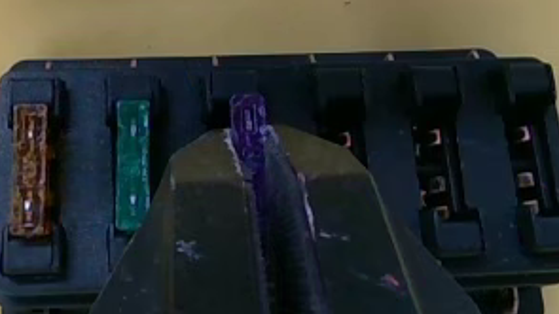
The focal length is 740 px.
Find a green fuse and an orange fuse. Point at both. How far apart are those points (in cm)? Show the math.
Green fuse: pixel (131, 165), depth ≈ 11.4 cm
Orange fuse: pixel (33, 174), depth ≈ 11.2 cm
Difference across the image ≈ 1.5 cm
Depth difference = 11.4 − 11.2 = 0.2 cm
Straight-line distance = √(difference across the image² + depth difference²) = √(1.5² + 0.2²) = 1.5 cm
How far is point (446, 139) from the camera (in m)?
0.119
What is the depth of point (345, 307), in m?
0.063
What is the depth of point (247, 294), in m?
0.064
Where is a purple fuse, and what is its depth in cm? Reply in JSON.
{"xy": [243, 122], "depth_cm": 10.1}
